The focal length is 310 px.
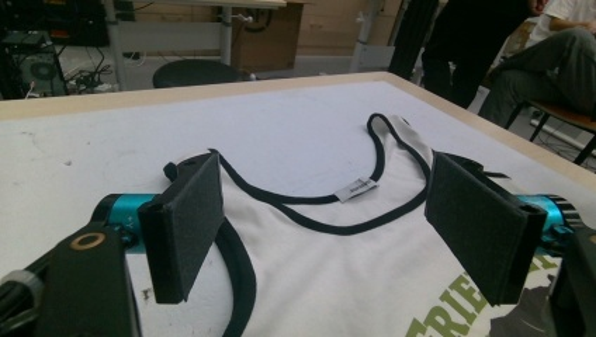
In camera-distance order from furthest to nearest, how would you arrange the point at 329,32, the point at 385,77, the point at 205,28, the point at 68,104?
the point at 329,32, the point at 205,28, the point at 385,77, the point at 68,104

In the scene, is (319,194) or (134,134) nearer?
(319,194)

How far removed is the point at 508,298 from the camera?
7.2 cm

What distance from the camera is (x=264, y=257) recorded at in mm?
219

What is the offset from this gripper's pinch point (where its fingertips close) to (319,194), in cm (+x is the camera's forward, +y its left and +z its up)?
(17.4, -1.0, -2.3)

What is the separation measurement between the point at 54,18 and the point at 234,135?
250.5cm

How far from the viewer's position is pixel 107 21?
55.47 inches

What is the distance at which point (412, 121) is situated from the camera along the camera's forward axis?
459 mm

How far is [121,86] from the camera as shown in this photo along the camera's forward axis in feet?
5.148

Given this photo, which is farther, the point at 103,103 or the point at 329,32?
the point at 329,32

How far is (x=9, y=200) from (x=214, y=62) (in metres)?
1.053

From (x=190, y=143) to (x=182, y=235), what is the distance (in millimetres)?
258

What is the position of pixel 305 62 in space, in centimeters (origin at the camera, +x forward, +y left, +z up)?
(277.1, -6.9, 96.3)

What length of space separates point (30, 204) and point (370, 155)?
31.5 centimetres

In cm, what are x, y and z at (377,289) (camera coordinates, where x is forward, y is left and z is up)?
(21.3, -5.5, -8.5)

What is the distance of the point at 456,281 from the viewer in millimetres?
230

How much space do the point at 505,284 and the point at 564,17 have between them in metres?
1.794

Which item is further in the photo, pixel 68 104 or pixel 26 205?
pixel 68 104

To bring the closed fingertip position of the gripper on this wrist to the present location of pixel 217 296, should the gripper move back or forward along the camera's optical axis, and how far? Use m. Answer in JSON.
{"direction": "forward", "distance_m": 0.078}

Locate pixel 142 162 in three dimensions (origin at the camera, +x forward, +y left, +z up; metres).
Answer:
(0.280, 0.143, 0.006)

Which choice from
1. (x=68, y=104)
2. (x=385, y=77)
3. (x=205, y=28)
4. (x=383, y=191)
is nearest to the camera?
(x=383, y=191)

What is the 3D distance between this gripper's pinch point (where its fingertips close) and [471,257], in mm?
52

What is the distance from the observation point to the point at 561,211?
76 millimetres

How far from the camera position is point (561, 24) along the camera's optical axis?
1.355 m

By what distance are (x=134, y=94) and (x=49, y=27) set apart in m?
2.369

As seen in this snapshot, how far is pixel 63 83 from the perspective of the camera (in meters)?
1.358

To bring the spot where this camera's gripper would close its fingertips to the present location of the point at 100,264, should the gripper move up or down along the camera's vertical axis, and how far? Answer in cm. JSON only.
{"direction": "down", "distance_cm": 1.7}
